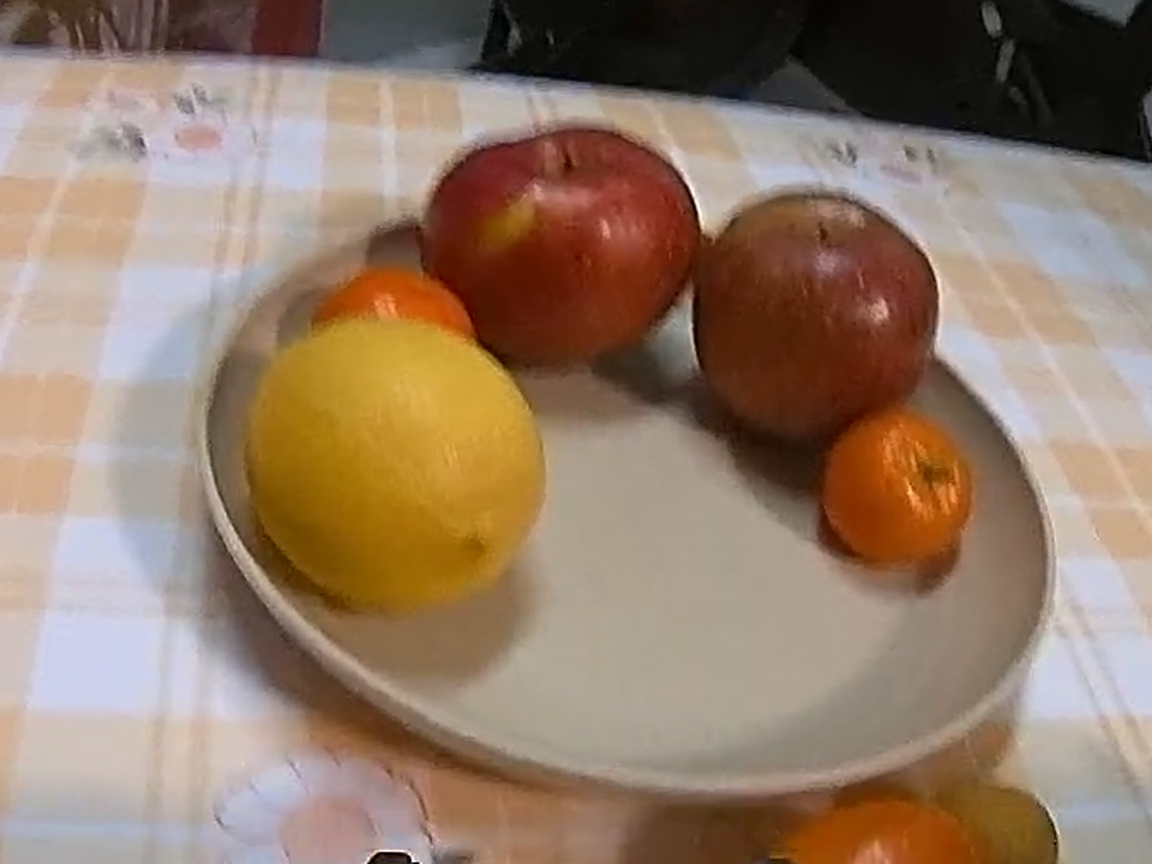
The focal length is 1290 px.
Question: If this photo were cut into a left photo and a right photo, which one, left or right, would the lemon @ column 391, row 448 mostly fit into?
(A) left
(B) right
Answer: (A) left

Question: To find the lemon in a copy of this photo rotated 180 degrees, should you look on the right or left?
(A) right
(B) left
Answer: (A) right

